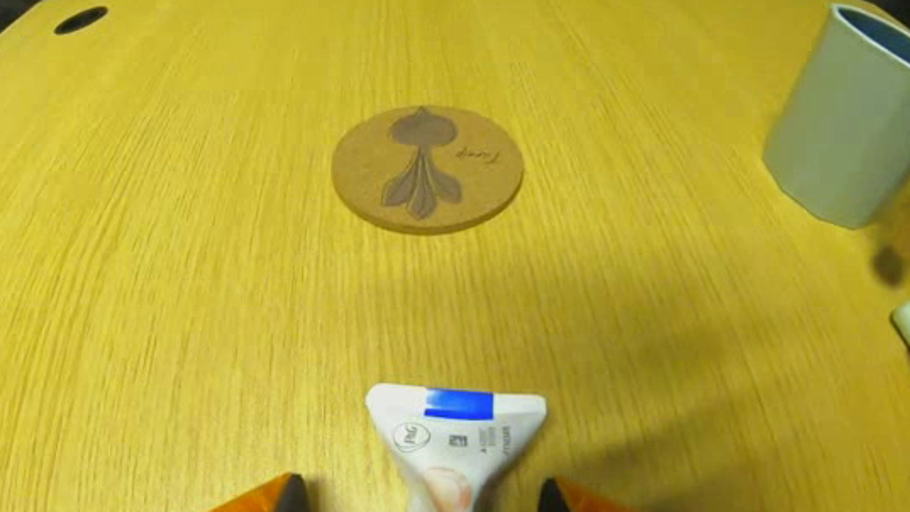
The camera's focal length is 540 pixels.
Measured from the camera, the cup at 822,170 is 188mm away.
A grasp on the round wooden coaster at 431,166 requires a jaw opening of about 76mm.
